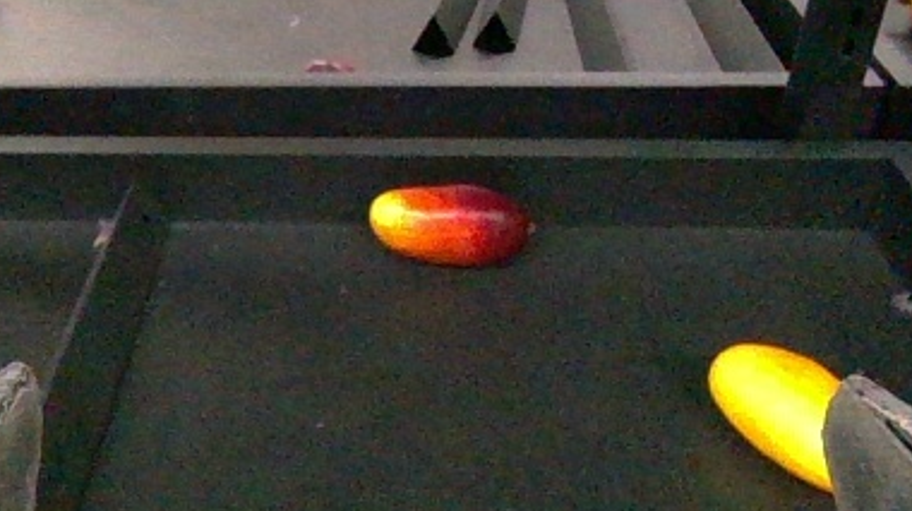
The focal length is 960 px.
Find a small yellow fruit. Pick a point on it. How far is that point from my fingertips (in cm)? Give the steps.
Where the fingertips would meet: pixel (428, 406), depth ~ 10.0 cm
Small yellow fruit: pixel (771, 389), depth ~ 58.3 cm
Forward = object depth - fingertip depth = 58.3 - 10.0 = 48.3 cm
Right of the fingertips ~ 24.9 cm
Down from the fingertips ~ 9.9 cm
Distance = sqrt(forward**2 + right**2 + down**2) = sqrt(48.3**2 + 24.9**2 + 9.9**2) = 55.2 cm
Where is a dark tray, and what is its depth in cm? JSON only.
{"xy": [404, 505], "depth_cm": 57.9}
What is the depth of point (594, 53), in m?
1.012
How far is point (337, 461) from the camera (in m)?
0.607
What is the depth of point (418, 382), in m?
0.657
